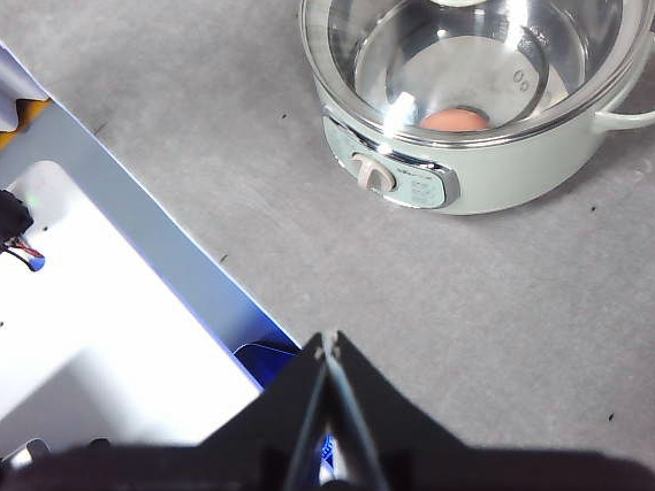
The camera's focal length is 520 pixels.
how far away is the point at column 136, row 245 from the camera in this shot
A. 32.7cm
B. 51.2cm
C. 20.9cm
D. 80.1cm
B
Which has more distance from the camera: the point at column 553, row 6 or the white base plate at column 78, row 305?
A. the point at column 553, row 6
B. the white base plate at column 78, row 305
B
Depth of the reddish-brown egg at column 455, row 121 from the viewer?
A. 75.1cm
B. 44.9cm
B
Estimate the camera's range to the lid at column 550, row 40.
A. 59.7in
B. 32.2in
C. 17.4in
C
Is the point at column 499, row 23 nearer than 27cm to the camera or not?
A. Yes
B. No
B
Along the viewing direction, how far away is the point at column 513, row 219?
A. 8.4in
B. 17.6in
B
